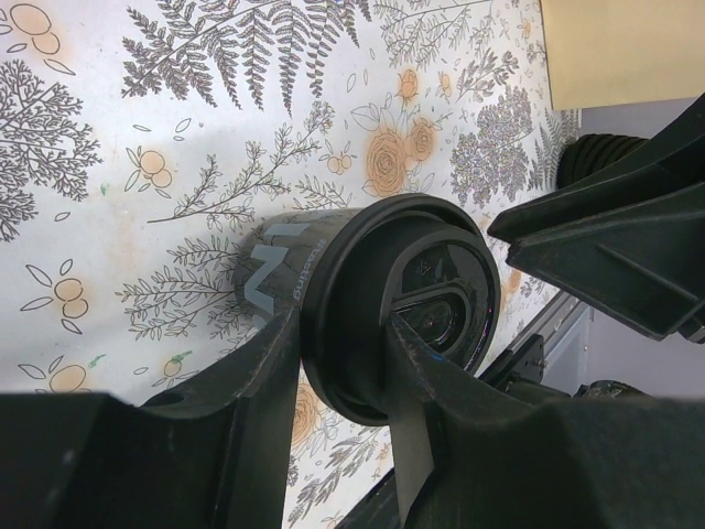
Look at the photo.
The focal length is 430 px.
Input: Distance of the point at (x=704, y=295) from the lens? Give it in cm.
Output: 17.9 cm
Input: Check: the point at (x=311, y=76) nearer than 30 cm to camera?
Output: yes
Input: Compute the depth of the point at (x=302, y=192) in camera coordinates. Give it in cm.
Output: 24.2 cm
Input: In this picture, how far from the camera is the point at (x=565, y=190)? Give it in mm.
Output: 197 mm
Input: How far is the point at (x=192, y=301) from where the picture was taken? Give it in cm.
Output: 20.5 cm
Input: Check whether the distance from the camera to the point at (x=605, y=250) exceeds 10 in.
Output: no
